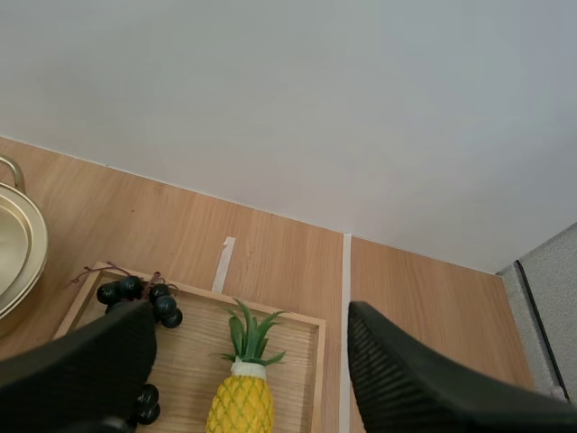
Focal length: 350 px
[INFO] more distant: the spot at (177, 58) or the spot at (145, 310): the spot at (177, 58)
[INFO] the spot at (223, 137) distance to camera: 16in
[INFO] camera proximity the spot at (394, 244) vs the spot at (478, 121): the spot at (478, 121)
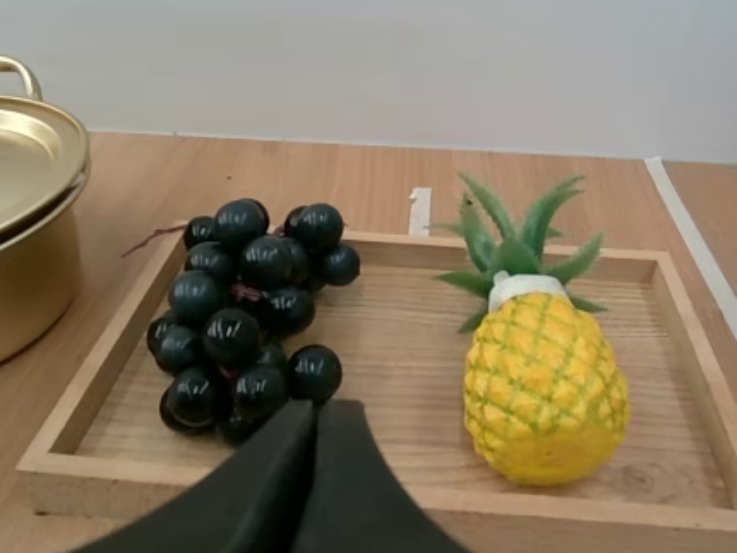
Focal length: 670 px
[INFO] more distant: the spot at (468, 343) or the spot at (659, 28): the spot at (659, 28)
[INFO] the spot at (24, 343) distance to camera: 12in
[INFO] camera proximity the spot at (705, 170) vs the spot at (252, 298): the spot at (252, 298)
